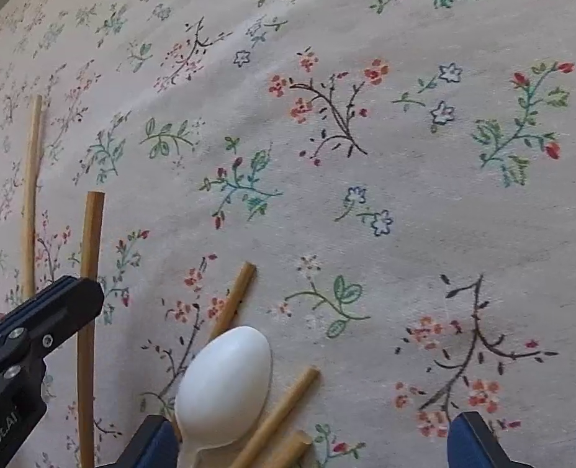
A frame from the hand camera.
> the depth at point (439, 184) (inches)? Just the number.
6.1
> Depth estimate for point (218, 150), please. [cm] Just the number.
21.2
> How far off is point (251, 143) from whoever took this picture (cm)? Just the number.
20.3
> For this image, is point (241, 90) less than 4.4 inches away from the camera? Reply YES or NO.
NO
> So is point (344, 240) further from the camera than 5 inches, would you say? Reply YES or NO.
YES
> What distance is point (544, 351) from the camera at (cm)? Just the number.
12.6
